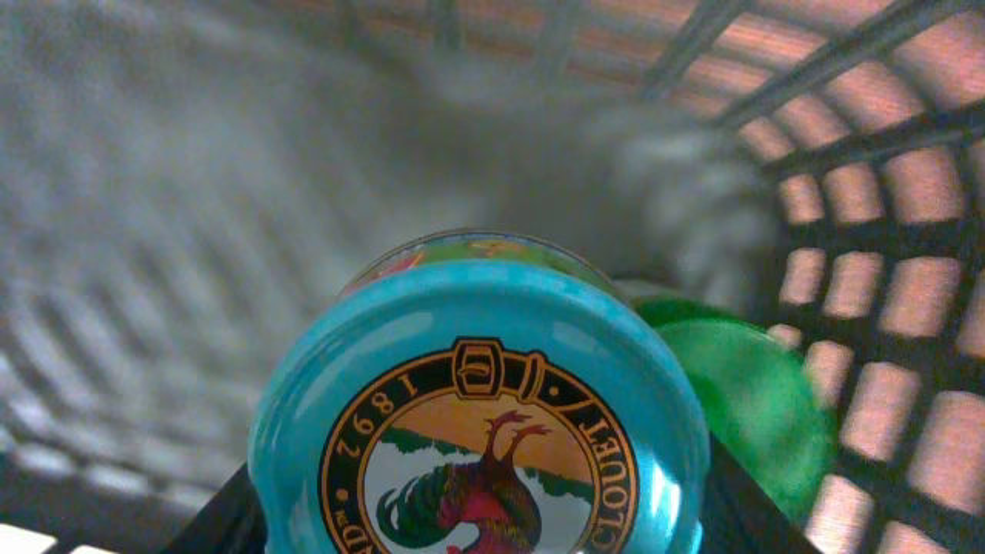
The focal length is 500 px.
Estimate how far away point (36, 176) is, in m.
0.211
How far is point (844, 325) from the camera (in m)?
0.155
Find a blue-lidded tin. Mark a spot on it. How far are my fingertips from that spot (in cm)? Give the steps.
Where the fingertips would meet: at (486, 459), depth ≈ 9.5 cm
Blue-lidded tin: at (480, 422), depth ≈ 7.4 cm
Ahead = object depth - fingertip depth = 7.4 - 9.5 = -2.1 cm
Right of the fingertips ≈ -0.1 cm
Down from the fingertips ≈ -1.3 cm
Total distance = √(ahead² + right² + down²) = √((-2.1)² + (-0.1)² + (-1.3)²) = 2.5 cm
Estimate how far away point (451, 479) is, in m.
0.075
